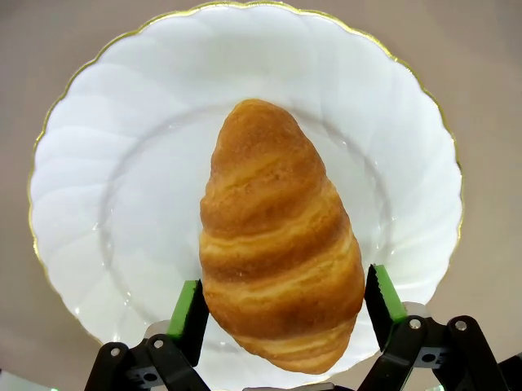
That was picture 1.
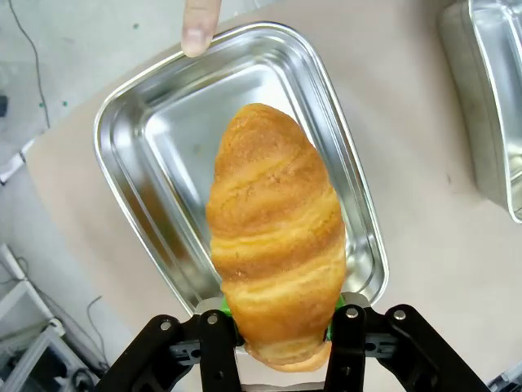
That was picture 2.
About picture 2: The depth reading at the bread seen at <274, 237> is 9.9 cm.
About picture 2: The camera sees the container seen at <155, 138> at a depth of 19.2 cm.
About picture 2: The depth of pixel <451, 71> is 18.4 cm.
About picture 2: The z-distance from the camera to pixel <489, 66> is 13.3 cm.
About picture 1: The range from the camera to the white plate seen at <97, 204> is 12.1 cm.
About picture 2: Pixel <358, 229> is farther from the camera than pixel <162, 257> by 5.0 cm.
